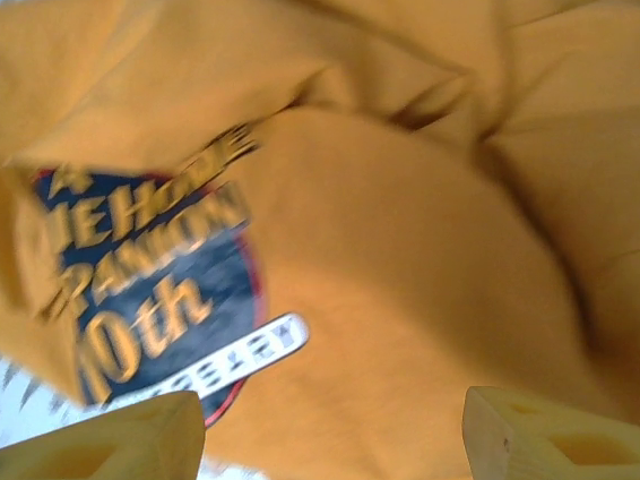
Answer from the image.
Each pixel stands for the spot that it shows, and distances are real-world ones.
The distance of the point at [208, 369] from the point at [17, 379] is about 15.5 centimetres.
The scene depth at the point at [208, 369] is 21.3 centimetres.
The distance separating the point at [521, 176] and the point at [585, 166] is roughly 3.2 centimetres.
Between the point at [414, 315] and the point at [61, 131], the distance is 19.1 centimetres.
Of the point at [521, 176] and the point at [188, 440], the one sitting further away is the point at [521, 176].
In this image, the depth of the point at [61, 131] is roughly 21.8 centimetres.
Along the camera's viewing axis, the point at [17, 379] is 27.9 centimetres out.
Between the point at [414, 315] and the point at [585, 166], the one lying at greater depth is the point at [585, 166].
